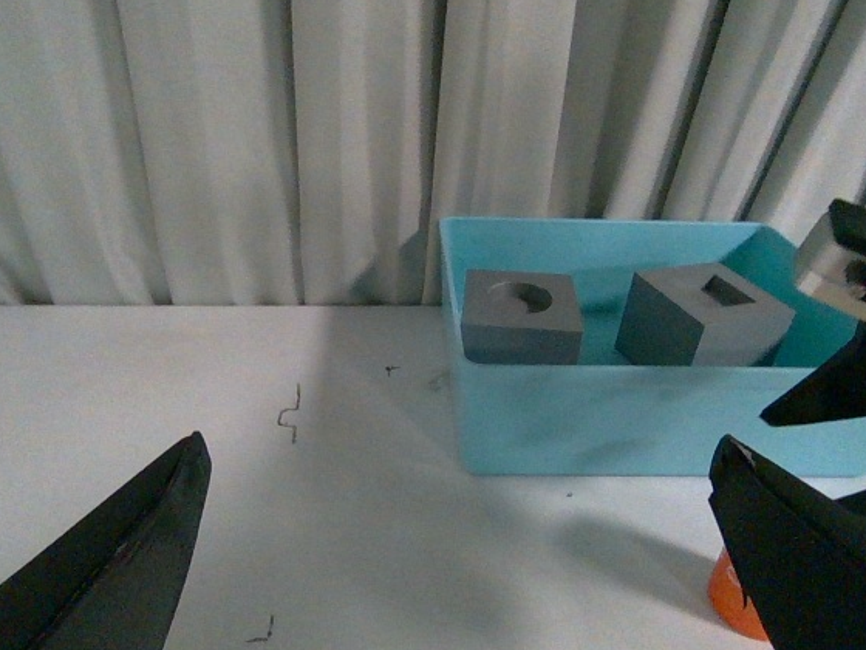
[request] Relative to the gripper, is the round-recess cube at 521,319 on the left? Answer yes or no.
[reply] no
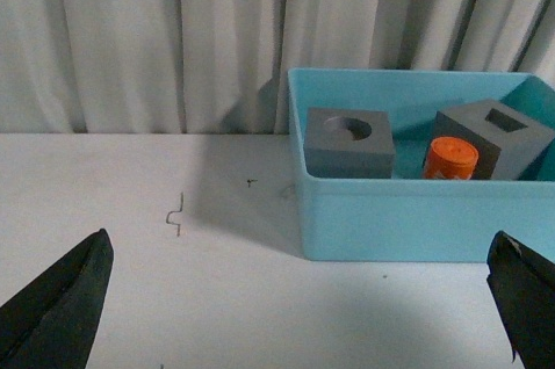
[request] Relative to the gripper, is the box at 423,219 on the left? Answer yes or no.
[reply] no
